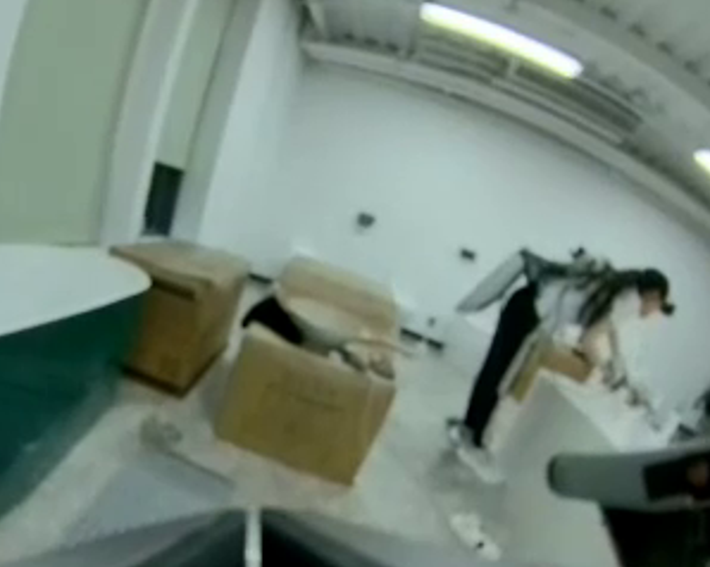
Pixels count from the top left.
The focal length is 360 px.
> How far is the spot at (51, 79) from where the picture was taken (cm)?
98.0
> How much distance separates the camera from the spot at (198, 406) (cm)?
128.4
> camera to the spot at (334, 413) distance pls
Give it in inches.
44.9
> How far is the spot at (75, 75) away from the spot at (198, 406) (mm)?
1494
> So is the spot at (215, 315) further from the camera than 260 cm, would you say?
no
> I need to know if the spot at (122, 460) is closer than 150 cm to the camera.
yes
